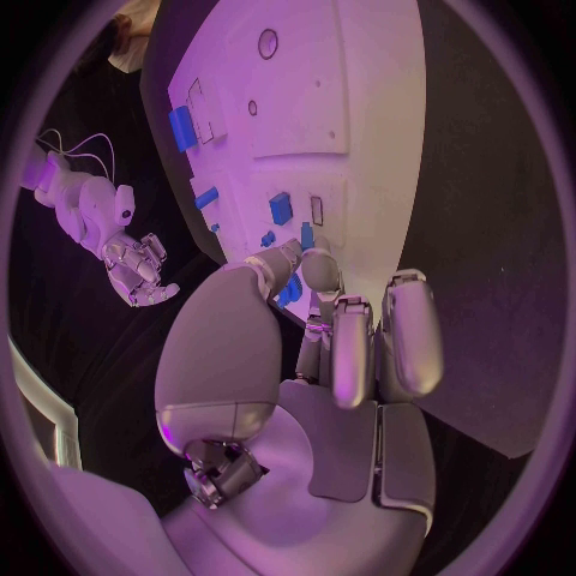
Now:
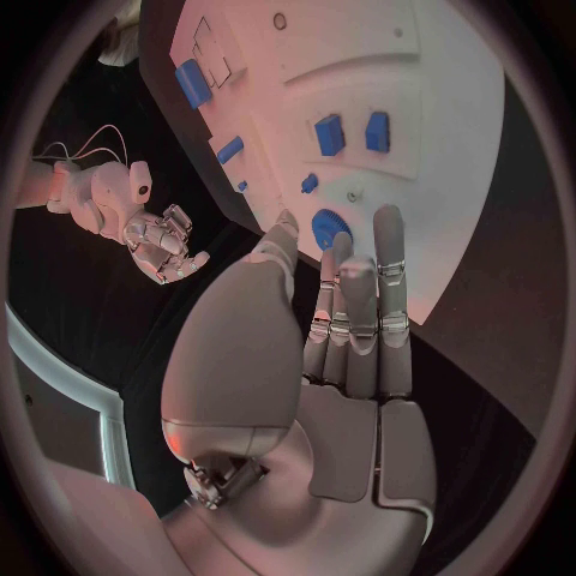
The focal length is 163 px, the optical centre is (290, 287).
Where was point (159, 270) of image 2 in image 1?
[131, 293]
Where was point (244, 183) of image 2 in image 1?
[217, 225]
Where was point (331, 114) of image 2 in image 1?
[283, 192]
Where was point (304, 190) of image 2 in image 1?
[263, 244]
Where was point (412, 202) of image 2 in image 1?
[342, 262]
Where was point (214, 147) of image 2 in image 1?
[194, 187]
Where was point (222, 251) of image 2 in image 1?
[189, 283]
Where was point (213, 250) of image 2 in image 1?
[181, 281]
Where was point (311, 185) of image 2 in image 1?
[269, 240]
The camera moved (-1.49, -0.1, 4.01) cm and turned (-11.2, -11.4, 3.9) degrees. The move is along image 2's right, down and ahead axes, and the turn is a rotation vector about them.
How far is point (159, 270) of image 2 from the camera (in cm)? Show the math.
In image 1: (131, 293)
Lens distortion: too large to triangulate
Depth ~ 22.7 cm
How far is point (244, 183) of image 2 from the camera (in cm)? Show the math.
In image 1: (217, 225)
Lens distortion: too large to triangulate
Depth ~ 25.9 cm
